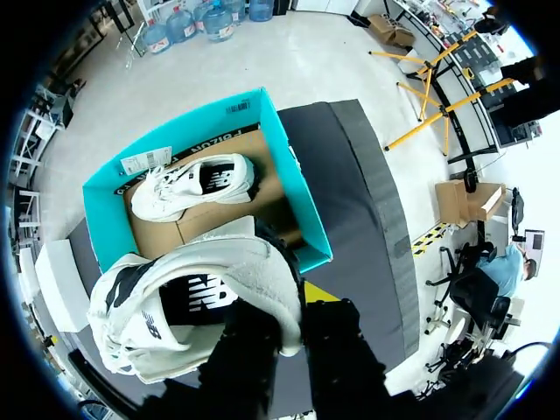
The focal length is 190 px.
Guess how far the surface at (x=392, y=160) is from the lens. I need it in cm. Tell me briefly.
It's 131 cm away.
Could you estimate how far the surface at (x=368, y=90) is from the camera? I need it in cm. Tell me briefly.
It's roughly 131 cm from the lens.
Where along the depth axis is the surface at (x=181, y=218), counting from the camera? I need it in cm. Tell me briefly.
Around 35 cm.
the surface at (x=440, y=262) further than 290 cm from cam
no
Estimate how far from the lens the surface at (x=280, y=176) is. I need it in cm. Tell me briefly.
I'd say 37 cm.
